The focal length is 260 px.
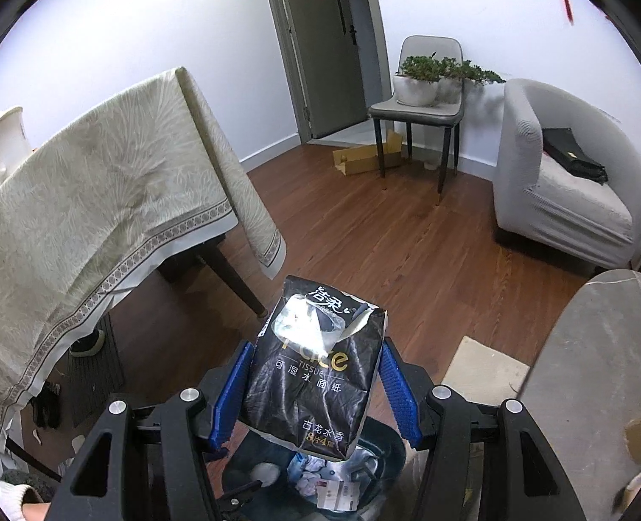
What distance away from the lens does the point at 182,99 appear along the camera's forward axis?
283 mm

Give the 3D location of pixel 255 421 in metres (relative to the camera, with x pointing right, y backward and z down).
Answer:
(-0.026, -0.088, 0.065)

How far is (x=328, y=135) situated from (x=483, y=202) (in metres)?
1.557

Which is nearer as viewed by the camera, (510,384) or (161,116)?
(161,116)

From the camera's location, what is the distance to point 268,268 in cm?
50.9

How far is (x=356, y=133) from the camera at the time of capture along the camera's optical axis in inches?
82.75

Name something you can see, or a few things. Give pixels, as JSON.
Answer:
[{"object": "beige patterned cloth", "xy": [95, 210]}, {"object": "grey armchair", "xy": [570, 192]}]

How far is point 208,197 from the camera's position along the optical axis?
367mm

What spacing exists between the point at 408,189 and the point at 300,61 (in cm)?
141.8

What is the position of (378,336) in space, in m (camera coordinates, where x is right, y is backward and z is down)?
(0.025, -0.108, 0.033)

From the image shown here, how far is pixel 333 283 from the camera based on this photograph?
87.7 centimetres

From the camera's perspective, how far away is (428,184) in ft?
4.185

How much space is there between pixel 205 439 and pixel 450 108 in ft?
4.335

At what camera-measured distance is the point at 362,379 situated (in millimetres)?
95

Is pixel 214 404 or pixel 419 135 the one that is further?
pixel 419 135

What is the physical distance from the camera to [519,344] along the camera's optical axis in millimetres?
575

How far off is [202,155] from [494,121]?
1.440 meters

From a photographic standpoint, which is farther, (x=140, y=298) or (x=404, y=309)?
(x=140, y=298)
